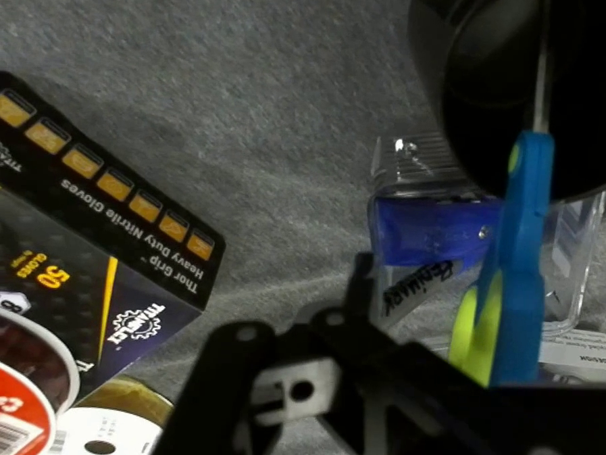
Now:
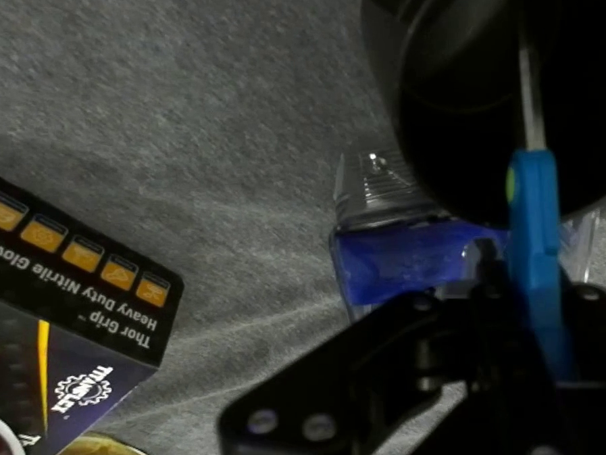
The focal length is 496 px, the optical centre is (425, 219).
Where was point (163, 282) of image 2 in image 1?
[209, 240]
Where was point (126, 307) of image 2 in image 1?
[179, 256]
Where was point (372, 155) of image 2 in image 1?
[400, 144]
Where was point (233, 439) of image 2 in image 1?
on the gripper
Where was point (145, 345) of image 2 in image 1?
[193, 290]
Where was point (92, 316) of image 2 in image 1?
[152, 259]
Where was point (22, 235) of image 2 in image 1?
[98, 184]
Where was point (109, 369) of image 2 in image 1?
[161, 307]
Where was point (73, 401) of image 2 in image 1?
[127, 334]
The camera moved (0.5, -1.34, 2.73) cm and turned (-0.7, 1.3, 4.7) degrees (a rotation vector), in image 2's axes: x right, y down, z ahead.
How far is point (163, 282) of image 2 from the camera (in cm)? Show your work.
Match in image 1: (209, 240)
Lens distortion: small
With the camera's turn undone = (209, 240) rotated by (0.7, -1.3, -4.7) degrees = (198, 252)
Shift in x = 198 - 163 = 35 px
Pixels from centre = 198 - 425 = -227 px
Depth = (focal length × move right - pixels from centre × move ahead) / shift = (496 × 0.5 - (-227) × 2.73) / 35 = (248 - (-619.71)) / 35 = 867.71 / 35 = 24.8 cm
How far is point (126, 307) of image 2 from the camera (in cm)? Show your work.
Match in image 1: (179, 256)
Lens distortion: small
With the camera's turn undone = (179, 256) rotated by (0.7, -1.3, -4.7) degrees = (169, 271)
Shift in x = 169 - 126 = 43 px
Pixels from centre = 169 - 425 = -256 px
Depth = (focal length × move right - pixels from centre × move ahead) / shift = (496 × 0.5 - (-256) × 2.73) / 43 = (248 - (-698.88)) / 43 = 946.88 / 43 = 22.0 cm
